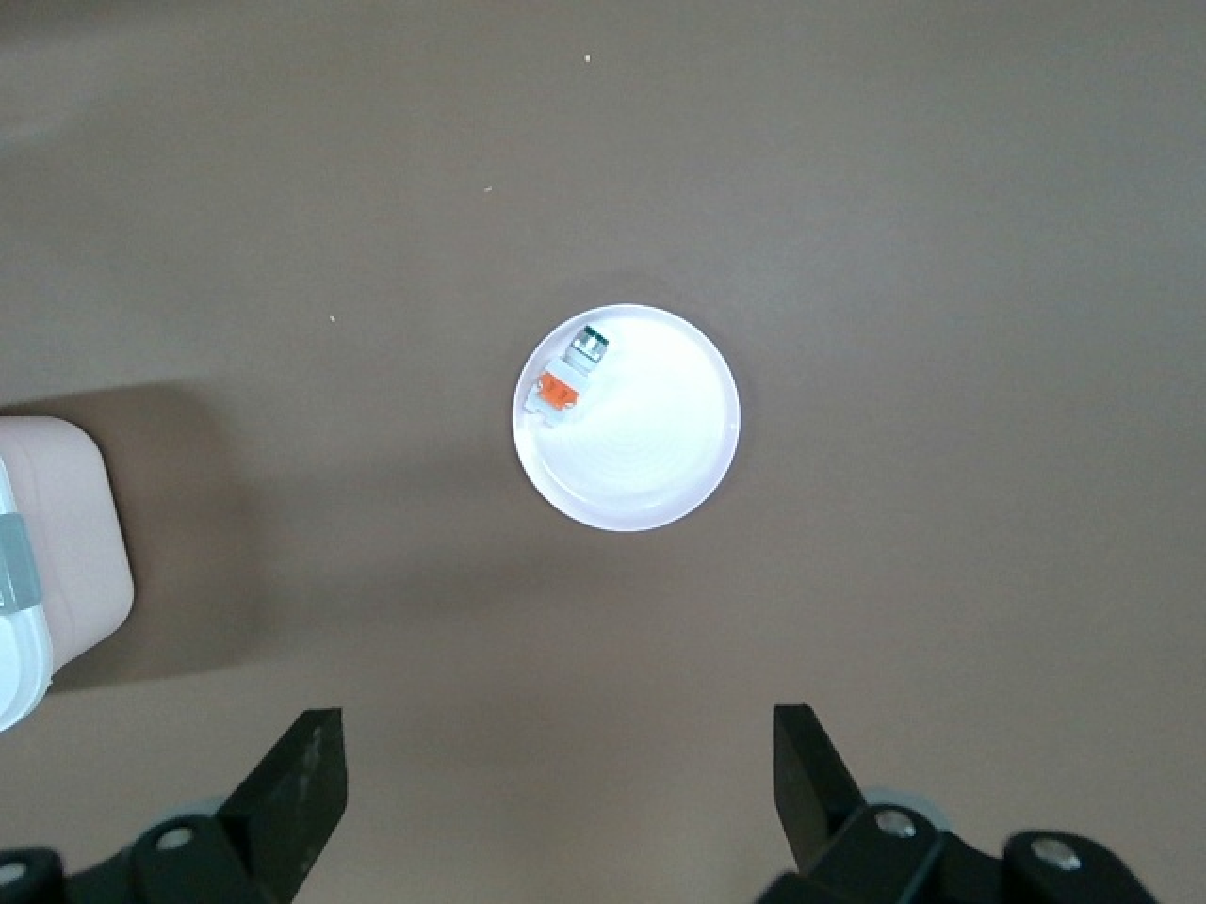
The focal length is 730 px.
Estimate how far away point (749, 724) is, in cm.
63.8
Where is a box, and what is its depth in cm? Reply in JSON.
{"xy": [59, 556], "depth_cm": 53.9}
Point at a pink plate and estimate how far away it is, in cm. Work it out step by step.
Pixel: (651, 471)
Edge pixels: (511, 419), (741, 419)
Apparent size = 741 − 511 = 230 px
Physical size ≈ 18.8 cm
Depth = focal length × physical size ÷ apparent size = 730 × 18.8 ÷ 230 = 59.7 cm
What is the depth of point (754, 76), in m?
0.573
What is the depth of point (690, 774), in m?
0.646
